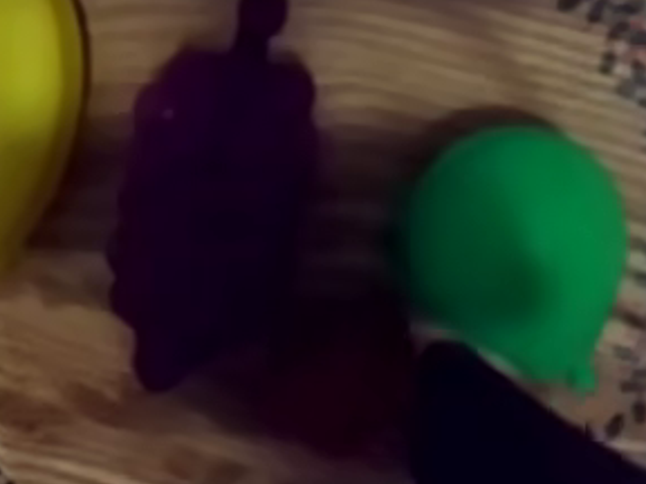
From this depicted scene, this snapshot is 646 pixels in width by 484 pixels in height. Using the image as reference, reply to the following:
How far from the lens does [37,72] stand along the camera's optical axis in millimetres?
256

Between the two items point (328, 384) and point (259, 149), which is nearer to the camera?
point (259, 149)

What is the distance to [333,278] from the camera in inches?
11.28

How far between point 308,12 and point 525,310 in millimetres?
118

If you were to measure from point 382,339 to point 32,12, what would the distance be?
0.480 feet

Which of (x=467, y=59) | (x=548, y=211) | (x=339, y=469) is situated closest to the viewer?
(x=548, y=211)

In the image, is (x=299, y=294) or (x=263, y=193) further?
(x=299, y=294)

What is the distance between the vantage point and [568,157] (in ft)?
0.748

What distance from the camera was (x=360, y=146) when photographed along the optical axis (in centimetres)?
28.0

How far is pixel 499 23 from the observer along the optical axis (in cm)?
26.6

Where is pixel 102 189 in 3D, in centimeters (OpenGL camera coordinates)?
(-7.6, 1.8, -29.2)

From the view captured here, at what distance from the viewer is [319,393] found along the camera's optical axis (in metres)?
0.252

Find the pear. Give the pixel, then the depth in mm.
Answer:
(519, 252), 225 mm

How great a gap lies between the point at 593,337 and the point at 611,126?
0.068 metres

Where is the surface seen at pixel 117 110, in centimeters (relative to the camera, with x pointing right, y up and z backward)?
(-6.9, 4.4, -28.7)

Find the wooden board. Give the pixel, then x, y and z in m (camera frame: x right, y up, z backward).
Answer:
[532,5], at (0.068, 0.073, -0.263)

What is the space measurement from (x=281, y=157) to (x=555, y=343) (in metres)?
0.093

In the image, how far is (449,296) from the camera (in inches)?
9.32

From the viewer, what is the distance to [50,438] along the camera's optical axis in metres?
0.304
